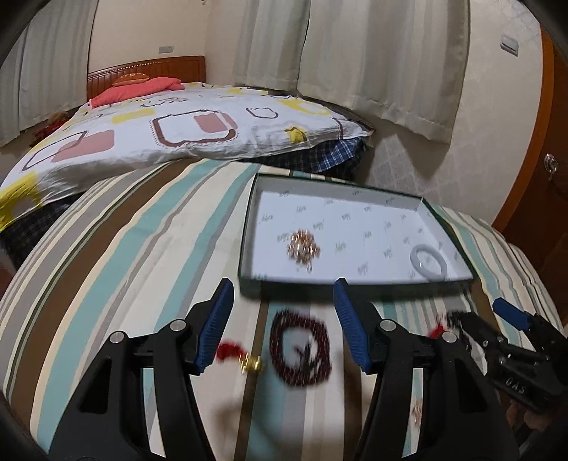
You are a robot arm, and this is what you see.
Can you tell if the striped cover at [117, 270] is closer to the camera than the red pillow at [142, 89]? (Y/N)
Y.

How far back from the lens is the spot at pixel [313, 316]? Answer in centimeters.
Approx. 19.9 cm.

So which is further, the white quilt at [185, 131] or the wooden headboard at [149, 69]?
The wooden headboard.

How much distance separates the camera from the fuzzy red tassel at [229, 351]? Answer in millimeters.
Approx. 155 mm.

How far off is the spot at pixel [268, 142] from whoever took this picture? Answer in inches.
Approx. 25.4 in.

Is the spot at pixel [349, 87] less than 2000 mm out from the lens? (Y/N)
Y.

